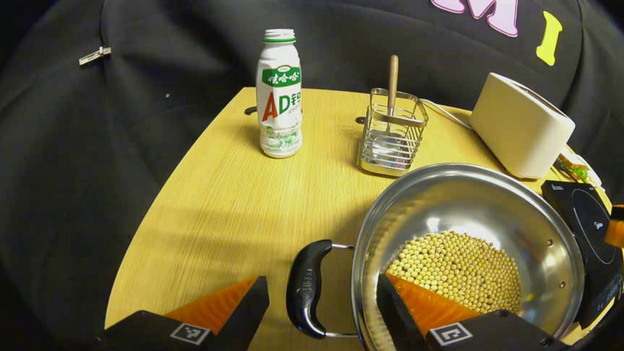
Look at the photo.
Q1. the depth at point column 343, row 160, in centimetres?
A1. 34 cm

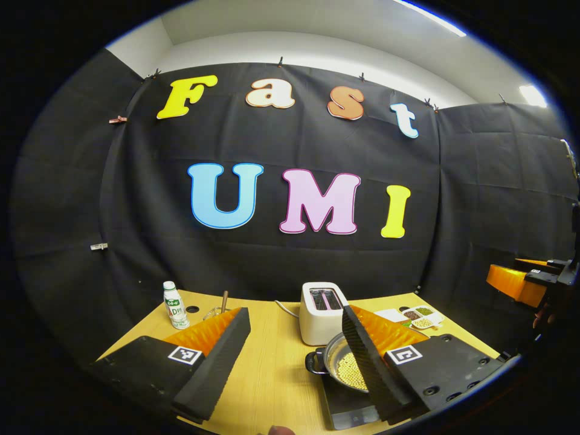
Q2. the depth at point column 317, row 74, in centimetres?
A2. 80 cm

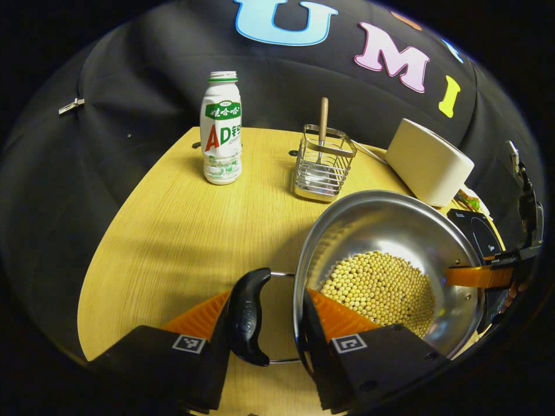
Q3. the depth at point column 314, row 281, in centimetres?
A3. 17 cm

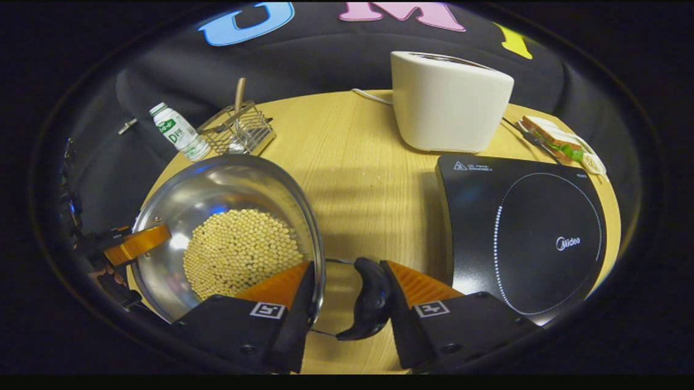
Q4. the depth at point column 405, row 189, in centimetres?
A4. 20 cm

